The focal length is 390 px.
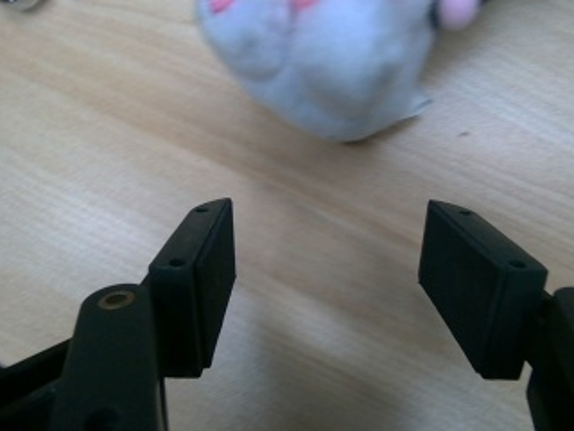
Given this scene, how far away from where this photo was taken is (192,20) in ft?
0.426

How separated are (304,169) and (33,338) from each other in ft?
0.350

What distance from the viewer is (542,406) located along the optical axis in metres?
0.065

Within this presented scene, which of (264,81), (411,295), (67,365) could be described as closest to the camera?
(67,365)

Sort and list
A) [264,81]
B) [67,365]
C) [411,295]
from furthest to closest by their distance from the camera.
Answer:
[411,295] → [264,81] → [67,365]

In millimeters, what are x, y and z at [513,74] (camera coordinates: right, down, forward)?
(70, -44, 118)

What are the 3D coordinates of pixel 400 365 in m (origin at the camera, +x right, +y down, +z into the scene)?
(0.035, 0.046, 0.119)

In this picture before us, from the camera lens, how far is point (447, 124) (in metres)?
0.120

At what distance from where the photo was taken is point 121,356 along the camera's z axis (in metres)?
0.056

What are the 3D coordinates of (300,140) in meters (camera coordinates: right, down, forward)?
(0.004, -0.024, 0.125)

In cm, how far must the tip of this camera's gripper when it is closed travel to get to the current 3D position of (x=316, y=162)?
2.6

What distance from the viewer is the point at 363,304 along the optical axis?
0.121 m

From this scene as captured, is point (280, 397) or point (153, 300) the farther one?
point (280, 397)

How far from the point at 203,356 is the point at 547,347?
6.3cm

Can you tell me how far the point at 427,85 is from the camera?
4.77 inches

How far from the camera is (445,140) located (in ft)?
0.394

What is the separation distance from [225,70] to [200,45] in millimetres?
12

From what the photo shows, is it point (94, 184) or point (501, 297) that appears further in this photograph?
point (94, 184)

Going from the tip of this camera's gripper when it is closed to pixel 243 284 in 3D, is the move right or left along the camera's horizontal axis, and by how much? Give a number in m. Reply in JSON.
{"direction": "left", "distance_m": 0.026}

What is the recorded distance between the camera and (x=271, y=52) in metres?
0.090

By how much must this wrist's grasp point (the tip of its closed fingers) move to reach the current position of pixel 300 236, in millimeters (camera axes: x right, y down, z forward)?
(-7, 0, 12)

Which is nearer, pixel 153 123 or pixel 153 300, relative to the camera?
pixel 153 300

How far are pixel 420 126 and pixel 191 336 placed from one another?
0.092 metres

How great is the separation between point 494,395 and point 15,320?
157mm

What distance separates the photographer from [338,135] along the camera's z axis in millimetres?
111

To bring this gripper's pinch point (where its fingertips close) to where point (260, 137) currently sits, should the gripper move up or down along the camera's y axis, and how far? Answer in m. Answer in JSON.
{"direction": "up", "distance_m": 0.032}

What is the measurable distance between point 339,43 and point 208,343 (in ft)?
0.223
